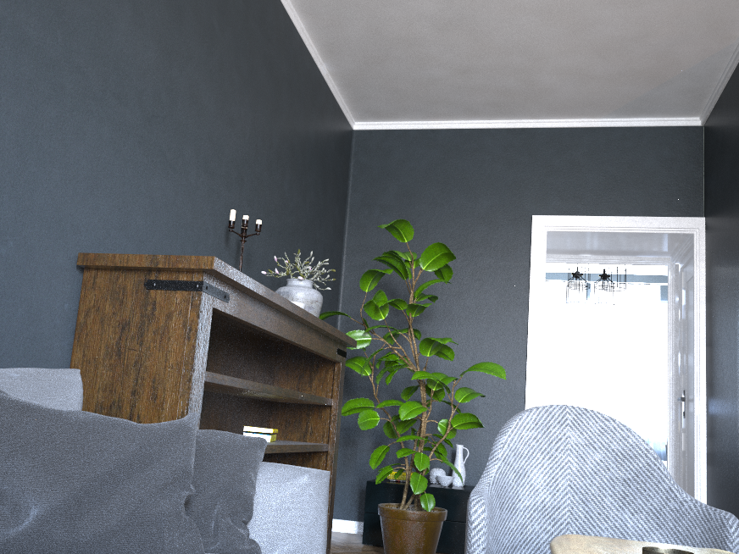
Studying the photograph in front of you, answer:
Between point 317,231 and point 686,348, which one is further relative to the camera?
point 686,348

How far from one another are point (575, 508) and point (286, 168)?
2.78 m

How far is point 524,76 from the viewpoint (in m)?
4.85

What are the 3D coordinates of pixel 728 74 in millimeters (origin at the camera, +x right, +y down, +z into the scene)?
(2149, -1209, 4533)

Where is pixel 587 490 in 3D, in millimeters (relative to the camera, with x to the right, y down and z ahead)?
(584, 571, 2002)

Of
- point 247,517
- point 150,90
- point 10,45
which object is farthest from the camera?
point 150,90

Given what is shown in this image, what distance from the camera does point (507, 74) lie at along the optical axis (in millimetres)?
4831

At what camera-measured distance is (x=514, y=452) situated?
6.44 feet

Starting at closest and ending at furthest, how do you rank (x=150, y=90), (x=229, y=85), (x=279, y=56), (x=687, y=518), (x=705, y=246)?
1. (x=687, y=518)
2. (x=150, y=90)
3. (x=229, y=85)
4. (x=279, y=56)
5. (x=705, y=246)

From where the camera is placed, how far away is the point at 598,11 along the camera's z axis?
4.07 metres

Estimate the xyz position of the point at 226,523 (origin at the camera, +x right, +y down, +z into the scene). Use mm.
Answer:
(-310, 534, 1618)

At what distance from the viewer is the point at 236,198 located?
140 inches

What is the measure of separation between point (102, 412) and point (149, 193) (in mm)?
890

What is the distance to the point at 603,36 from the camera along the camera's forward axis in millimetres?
4306

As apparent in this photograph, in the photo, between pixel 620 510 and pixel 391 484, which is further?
pixel 391 484

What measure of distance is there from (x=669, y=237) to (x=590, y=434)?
3799 millimetres

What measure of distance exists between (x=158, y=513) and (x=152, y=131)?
174 cm

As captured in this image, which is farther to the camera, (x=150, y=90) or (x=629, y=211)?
(x=629, y=211)

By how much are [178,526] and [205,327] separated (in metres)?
0.89

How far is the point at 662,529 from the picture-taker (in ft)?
6.23

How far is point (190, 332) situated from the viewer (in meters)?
2.22

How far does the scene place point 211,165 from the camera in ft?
10.8

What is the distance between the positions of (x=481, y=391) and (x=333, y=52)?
2.45 m
